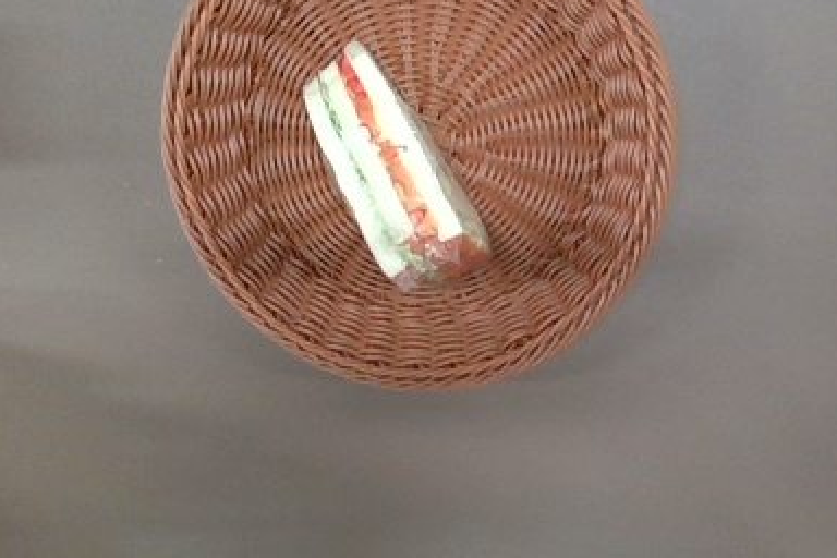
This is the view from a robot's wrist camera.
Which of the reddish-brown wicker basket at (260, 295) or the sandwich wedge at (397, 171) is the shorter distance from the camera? the sandwich wedge
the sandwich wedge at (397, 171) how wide about 5.5 centimeters
